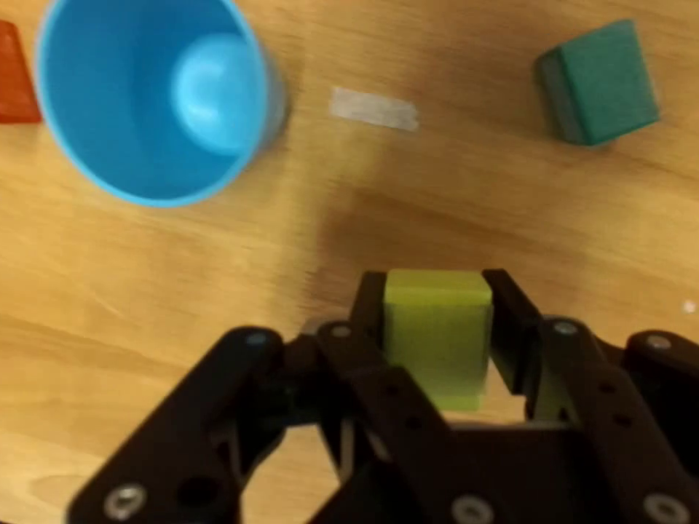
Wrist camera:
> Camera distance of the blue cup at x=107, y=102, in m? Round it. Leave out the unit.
0.21
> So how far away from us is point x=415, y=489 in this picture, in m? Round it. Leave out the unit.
0.07
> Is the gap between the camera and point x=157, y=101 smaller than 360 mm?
yes
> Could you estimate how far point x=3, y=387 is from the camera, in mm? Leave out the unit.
319
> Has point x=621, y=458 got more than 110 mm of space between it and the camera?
no
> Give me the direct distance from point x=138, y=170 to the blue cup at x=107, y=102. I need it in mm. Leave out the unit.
30
